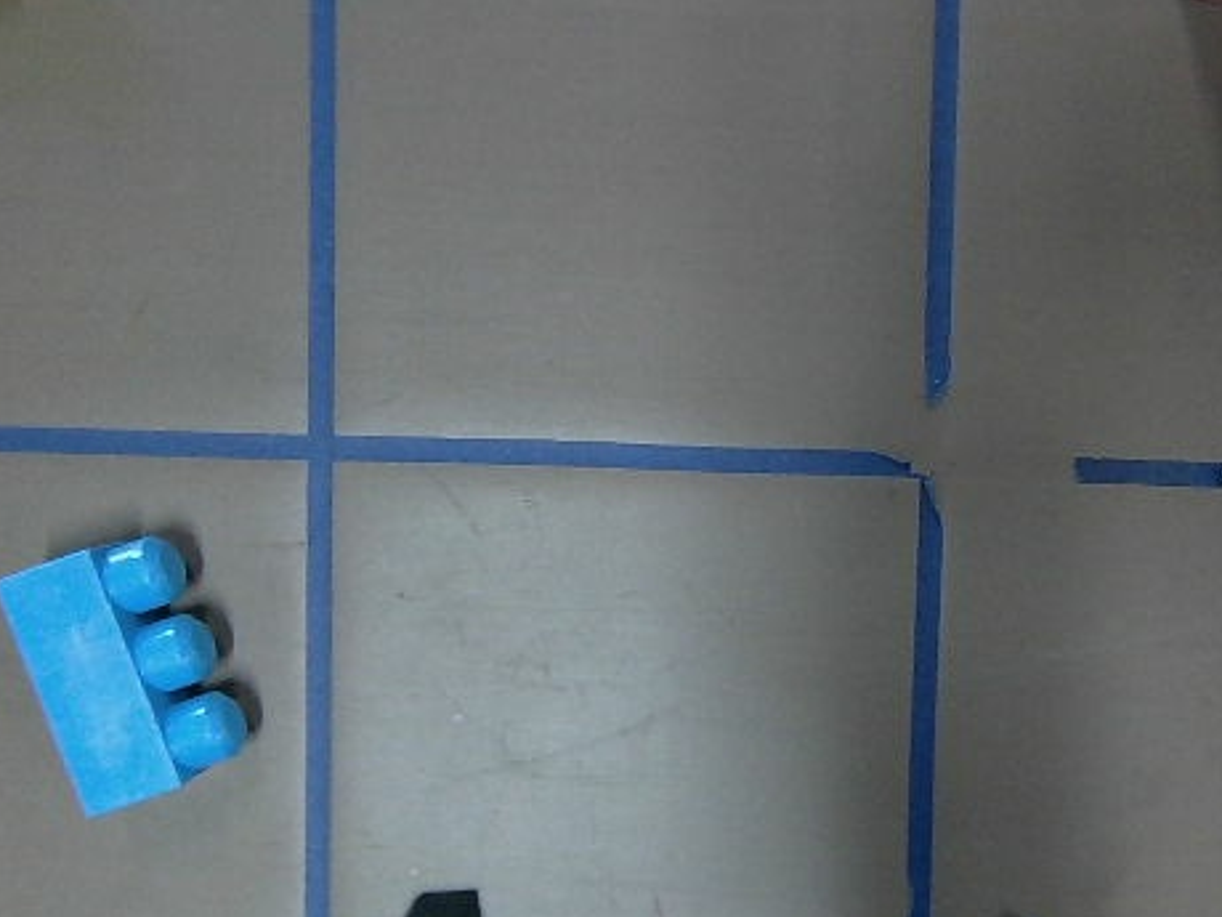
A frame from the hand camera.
At its longest, the glossy light blue three-stud brick at x=118, y=663 measures roughly 95 mm.
The glossy light blue three-stud brick at x=118, y=663 has a depth from the camera of 457 mm.
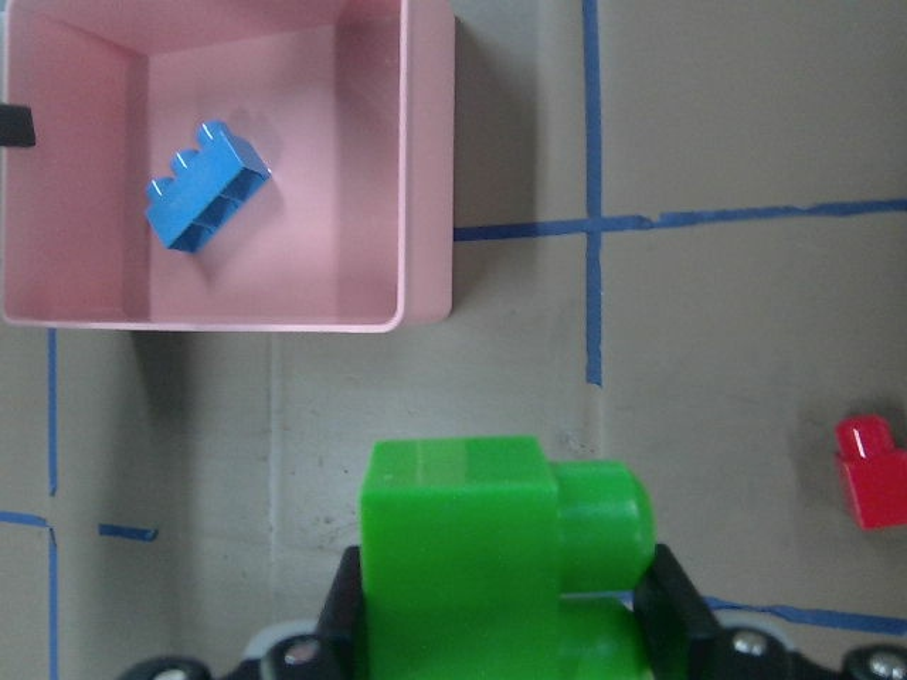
The red block at x=870, y=463 has a depth from the camera of 352 mm.
